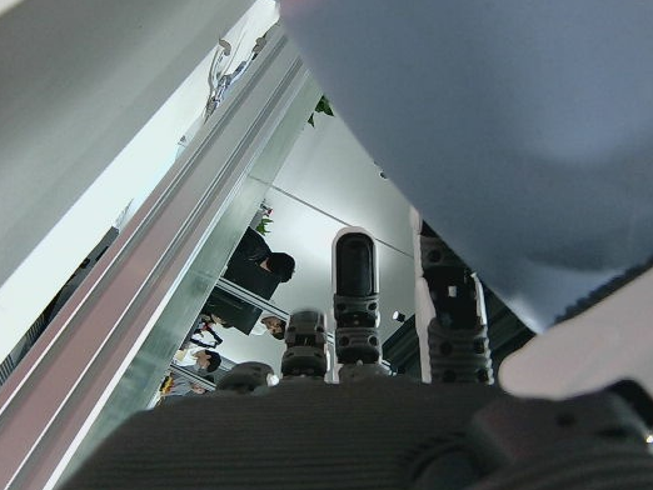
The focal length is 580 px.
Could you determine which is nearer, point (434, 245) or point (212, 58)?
point (434, 245)

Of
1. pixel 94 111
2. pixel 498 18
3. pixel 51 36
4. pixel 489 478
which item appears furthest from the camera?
pixel 94 111

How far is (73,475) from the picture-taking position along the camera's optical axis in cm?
7.6

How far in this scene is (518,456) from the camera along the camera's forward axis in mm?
69

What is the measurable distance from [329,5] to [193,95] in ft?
2.92

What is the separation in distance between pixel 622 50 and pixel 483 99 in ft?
0.08

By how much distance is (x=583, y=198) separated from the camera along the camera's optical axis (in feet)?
0.34

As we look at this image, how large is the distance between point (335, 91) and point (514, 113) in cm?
3.3

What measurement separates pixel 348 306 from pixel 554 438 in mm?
155

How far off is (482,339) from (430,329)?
15mm

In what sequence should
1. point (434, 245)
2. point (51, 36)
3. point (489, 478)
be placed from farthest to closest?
point (51, 36) > point (434, 245) > point (489, 478)

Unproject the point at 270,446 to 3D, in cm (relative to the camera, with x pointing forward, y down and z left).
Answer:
(7.8, 2.7, 0.7)

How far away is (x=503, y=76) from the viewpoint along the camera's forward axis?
9.8 centimetres

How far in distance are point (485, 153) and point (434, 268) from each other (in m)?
0.08

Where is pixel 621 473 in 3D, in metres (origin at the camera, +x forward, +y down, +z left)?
(0.061, 0.024, -0.031)

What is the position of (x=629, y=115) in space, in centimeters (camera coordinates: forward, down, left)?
(9.8, -2.2, -5.1)

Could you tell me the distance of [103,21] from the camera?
0.53 m

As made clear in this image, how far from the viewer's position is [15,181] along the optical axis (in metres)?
0.52

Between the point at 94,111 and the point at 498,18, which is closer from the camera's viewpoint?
the point at 498,18

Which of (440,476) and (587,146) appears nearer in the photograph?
(440,476)

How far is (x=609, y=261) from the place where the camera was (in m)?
0.11

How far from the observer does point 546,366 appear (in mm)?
81

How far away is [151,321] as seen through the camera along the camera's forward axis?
30.4 centimetres
